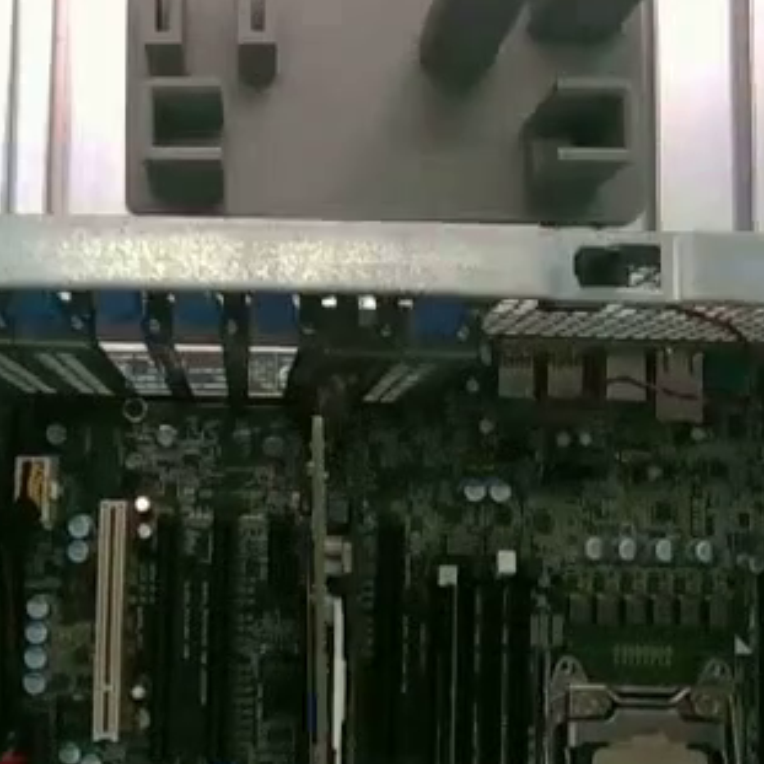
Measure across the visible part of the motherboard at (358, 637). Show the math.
True span: about 27.4 cm
Edge pixels: (19, 630), (758, 646)
Span in the image = sqrt((758 - 19)^2 + (646 - 630)^2) = 739 px
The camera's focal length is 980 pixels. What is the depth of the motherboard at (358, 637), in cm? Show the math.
Distance from the camera = focal length * true span / span in the image = 980 * 27.4 / 739 = 36.3 cm
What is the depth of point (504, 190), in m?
0.385
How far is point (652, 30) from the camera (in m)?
0.396
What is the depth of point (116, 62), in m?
0.391
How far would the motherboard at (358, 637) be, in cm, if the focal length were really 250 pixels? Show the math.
Distance from the camera = focal length * true span / span in the image = 250 * 27.4 / 739 = 9.3 cm
